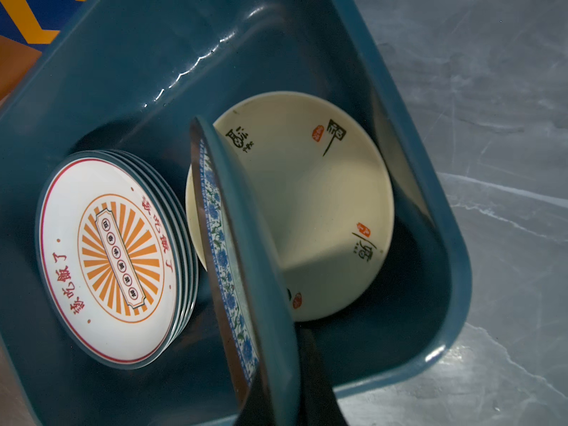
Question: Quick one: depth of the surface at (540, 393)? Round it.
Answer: 16 centimeters

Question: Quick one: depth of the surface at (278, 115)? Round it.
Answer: 16 centimeters

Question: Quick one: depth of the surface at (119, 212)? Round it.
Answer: 21 centimeters

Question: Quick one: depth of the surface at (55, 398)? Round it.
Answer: 22 centimeters

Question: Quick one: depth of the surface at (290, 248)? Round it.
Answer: 18 centimeters

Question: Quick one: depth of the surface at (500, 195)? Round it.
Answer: 15 centimeters

